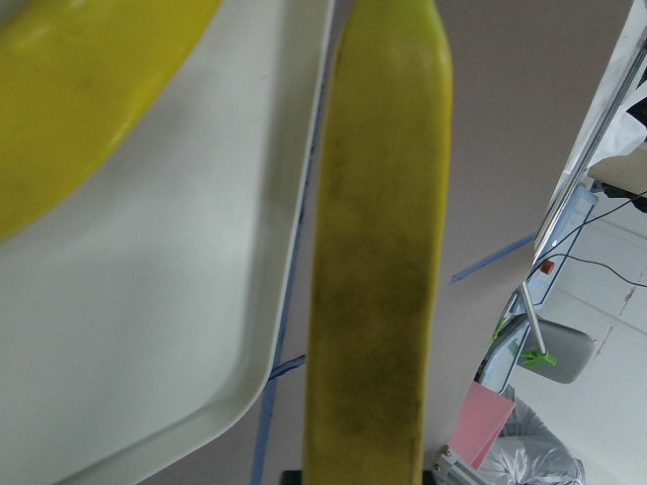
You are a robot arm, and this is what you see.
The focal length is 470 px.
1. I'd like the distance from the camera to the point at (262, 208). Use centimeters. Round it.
It's roughly 20 centimeters from the lens.
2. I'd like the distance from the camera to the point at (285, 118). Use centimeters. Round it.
It's roughly 19 centimeters from the lens.
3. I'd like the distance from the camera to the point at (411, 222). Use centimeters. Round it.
It's roughly 10 centimeters from the lens.
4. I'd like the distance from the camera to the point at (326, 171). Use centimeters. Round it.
It's roughly 10 centimeters from the lens.
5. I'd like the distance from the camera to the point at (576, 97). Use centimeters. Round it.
It's roughly 43 centimeters from the lens.
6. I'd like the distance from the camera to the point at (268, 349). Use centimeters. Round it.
It's roughly 24 centimeters from the lens.
